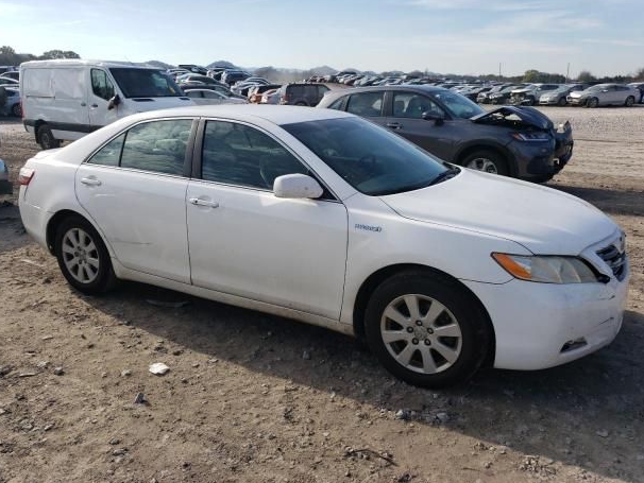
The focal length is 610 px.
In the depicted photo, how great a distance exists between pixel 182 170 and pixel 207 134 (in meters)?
0.32

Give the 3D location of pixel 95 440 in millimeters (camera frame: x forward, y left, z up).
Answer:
(3201, 1189, -1042)

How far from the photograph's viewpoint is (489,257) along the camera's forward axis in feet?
10.7

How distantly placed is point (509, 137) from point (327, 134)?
5.46 metres

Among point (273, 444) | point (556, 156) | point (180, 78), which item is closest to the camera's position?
point (273, 444)

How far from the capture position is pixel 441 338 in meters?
3.45

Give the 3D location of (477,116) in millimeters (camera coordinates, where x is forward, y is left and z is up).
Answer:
(9430, -2420, 1949)

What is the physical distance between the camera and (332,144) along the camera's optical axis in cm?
414

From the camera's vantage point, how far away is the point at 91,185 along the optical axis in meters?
4.74

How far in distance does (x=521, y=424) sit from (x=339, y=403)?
100 centimetres

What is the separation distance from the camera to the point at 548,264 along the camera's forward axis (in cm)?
325

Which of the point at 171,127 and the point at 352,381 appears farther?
the point at 171,127

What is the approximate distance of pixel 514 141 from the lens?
29.1 feet

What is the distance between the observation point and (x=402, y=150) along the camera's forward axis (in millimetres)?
4568

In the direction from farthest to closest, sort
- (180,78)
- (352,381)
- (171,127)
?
1. (180,78)
2. (171,127)
3. (352,381)

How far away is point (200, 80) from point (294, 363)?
2935 cm

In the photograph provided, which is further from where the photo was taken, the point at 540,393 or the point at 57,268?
the point at 57,268

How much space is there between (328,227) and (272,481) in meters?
1.48

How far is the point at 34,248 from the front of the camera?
21.4 feet

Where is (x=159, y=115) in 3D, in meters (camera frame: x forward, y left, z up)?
(4.64, 1.23, 0.96)

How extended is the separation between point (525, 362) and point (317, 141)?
6.29 feet

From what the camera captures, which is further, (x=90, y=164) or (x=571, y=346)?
(x=90, y=164)

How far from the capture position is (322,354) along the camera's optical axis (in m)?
4.12
